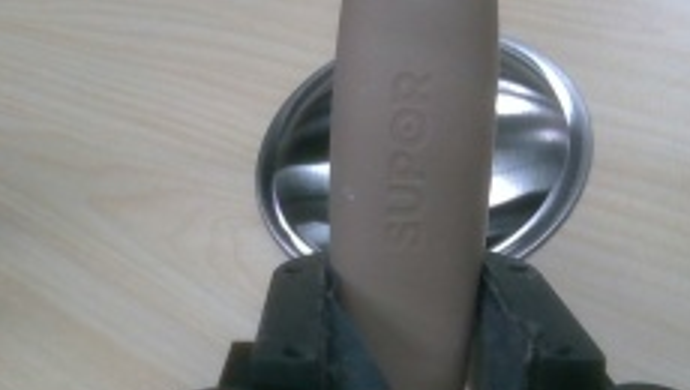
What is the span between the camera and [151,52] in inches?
14.80

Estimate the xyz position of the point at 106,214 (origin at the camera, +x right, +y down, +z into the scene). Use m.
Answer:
(-0.116, 0.010, 0.316)

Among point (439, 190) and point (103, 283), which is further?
point (103, 283)

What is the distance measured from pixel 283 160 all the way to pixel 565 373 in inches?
9.28

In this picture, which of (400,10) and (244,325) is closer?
(400,10)

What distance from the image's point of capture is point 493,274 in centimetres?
9.2

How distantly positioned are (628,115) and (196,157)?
0.642 ft

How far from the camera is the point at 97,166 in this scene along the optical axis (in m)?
0.34

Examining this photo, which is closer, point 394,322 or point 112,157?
point 394,322

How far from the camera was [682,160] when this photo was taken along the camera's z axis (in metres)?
0.25

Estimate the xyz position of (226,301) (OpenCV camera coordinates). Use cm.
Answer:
(-5.0, 4.5, 27.1)

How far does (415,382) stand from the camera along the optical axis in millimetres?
90

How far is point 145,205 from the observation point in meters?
0.31

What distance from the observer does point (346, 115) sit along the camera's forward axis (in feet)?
0.28

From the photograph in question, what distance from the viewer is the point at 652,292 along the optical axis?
0.745ft

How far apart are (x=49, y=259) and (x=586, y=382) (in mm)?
292

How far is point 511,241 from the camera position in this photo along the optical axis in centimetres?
24.4

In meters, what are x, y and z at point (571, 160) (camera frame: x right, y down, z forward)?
(0.087, -0.013, 0.254)

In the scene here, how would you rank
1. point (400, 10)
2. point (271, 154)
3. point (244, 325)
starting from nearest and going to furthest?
1. point (400, 10)
2. point (244, 325)
3. point (271, 154)

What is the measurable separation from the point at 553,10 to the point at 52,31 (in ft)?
0.97

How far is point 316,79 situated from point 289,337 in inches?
10.09

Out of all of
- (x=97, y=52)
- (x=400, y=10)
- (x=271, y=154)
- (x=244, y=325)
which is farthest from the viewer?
(x=97, y=52)

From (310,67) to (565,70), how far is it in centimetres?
12.2
